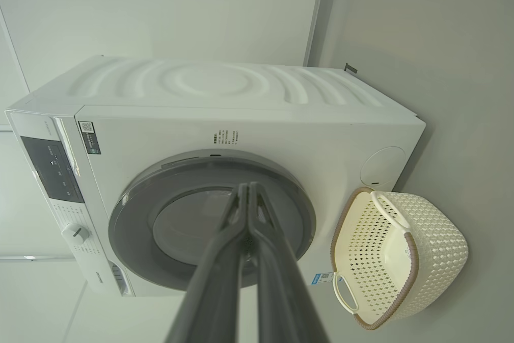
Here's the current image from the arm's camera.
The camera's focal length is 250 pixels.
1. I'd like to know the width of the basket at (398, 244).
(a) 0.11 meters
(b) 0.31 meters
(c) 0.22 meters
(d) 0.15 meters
(b)
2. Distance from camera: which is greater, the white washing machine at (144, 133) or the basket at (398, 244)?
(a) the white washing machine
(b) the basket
(b)
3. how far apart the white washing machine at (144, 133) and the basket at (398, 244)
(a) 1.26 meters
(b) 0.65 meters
(b)
